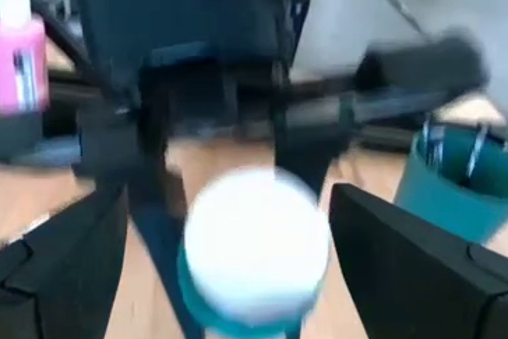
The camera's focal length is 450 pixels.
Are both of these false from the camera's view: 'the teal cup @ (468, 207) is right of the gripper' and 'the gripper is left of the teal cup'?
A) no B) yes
A
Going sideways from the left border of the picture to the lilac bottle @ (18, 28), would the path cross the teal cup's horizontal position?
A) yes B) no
B
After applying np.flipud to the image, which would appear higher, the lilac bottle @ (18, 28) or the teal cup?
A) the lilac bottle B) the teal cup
B
